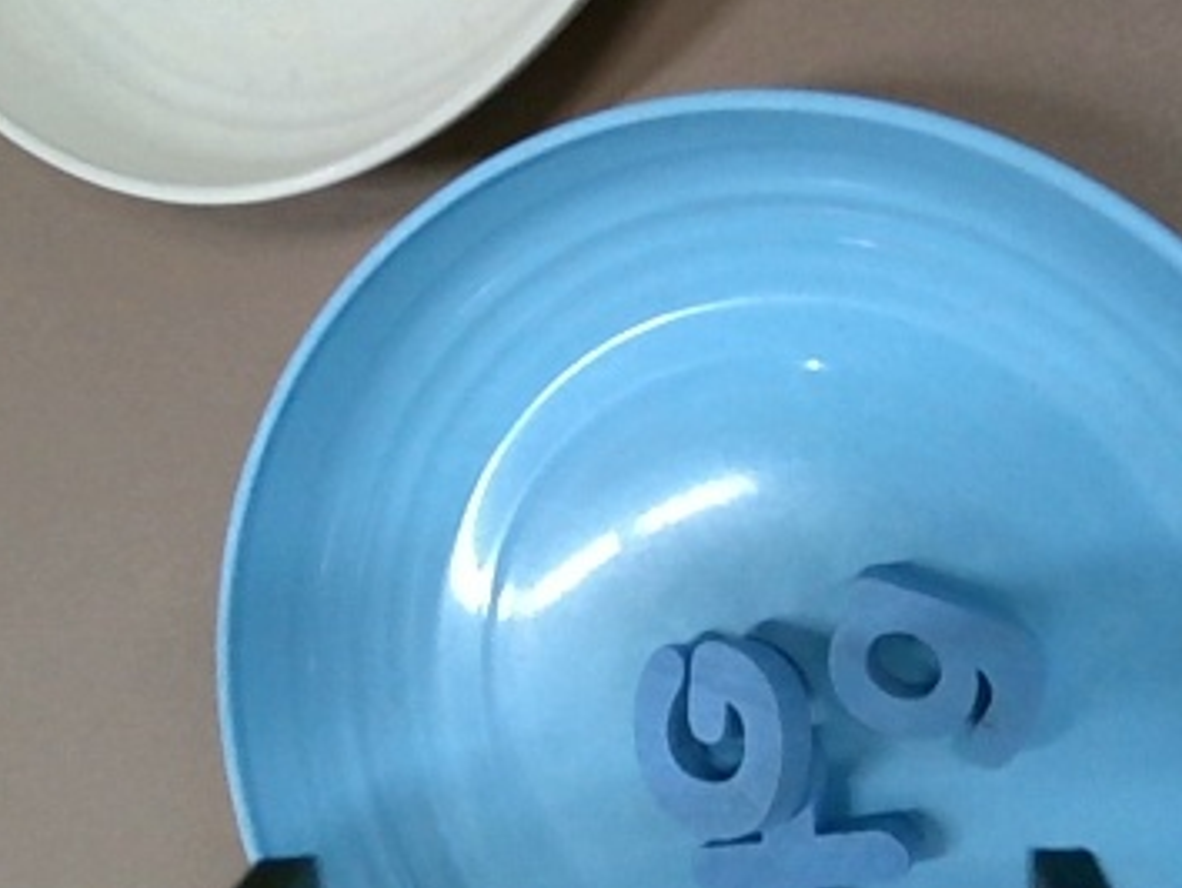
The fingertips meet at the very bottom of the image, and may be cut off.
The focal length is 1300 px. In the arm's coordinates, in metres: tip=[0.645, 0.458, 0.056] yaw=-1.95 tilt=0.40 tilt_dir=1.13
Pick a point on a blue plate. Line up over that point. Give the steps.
Blue plate: at (462, 472)
Going straight down, the gripper lands at: (787, 777)
Error right in the image ≈ -0.065 m
Error up in the image ≈ 0.043 m
Image right, in the arm's axes = (cos(yaw), sin(yaw)) = (cos(-1.95), sin(-1.95)) = (-0.370, -0.929)
Image up, in the arm's axes = (-sin(yaw), cos(yaw)) = (0.929, -0.370)
Move = error right · image right + error up · image up = -0.065 · (-0.370, -0.929) + 0.043 · (0.929, -0.370) = (0.064, 0.044) m
Goal = tip + move = (0.645, 0.458) + (0.064, 0.044) = (0.709, 0.502) m
Distance to move = √(0.064² + 0.044²) = 0.078 m
Lined up before moving (within 0.02 m)? 0.078 ≥ 0.02, so no
